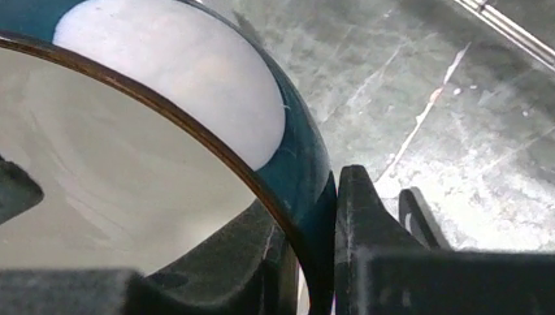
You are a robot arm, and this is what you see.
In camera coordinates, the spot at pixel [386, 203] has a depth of 307 mm.
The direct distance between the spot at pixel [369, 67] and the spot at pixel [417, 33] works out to 34 mm.
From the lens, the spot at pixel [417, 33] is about 287 mm away.
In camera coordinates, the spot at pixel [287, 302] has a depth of 114 mm.
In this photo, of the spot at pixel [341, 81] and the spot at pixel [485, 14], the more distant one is the spot at pixel [341, 81].
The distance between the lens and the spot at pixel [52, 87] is 155 mm.
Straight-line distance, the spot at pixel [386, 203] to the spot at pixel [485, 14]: 113 mm.
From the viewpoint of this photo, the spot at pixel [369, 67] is 308 mm away.
